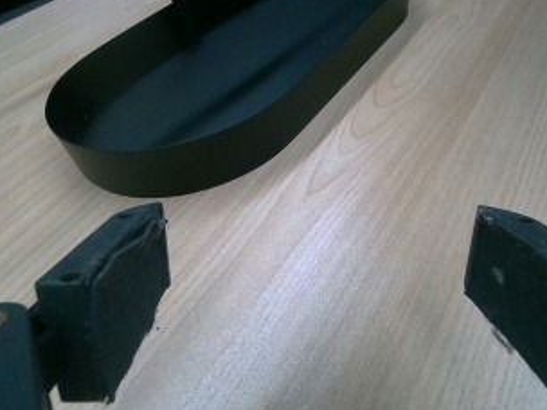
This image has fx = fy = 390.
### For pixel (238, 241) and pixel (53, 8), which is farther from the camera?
Pixel (53, 8).

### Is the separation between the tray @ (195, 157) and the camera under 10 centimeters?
Nope.

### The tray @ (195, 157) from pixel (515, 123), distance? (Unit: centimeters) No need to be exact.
16 centimeters.

